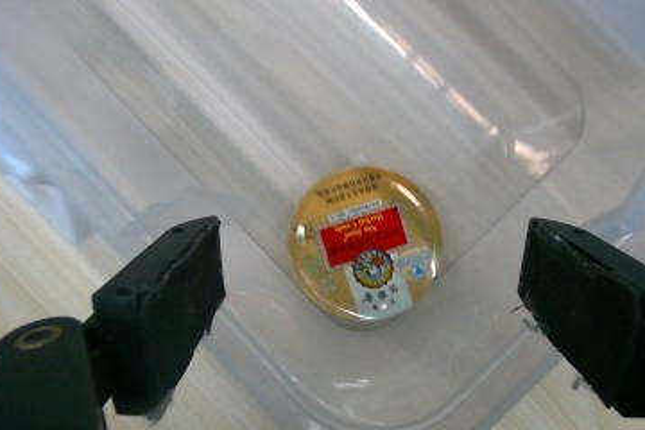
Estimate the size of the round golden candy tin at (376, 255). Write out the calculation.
True span ≈ 6.8 cm
Endpoints: (310, 189), (419, 298)
Span in the image = √((419 − 310)² + (298 − 189)²) = 154 px
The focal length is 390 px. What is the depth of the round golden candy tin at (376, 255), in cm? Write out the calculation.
Depth = focal length × true span ÷ span in the image = 390 × 6.8 ÷ 154 = 17.2 cm
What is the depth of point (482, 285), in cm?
19.8
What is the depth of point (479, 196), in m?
0.20
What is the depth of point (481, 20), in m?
0.20
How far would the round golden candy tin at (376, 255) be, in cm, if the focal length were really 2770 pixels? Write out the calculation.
Depth = focal length × true span ÷ span in the image = 2770 × 6.8 ÷ 154 = 122.3 cm
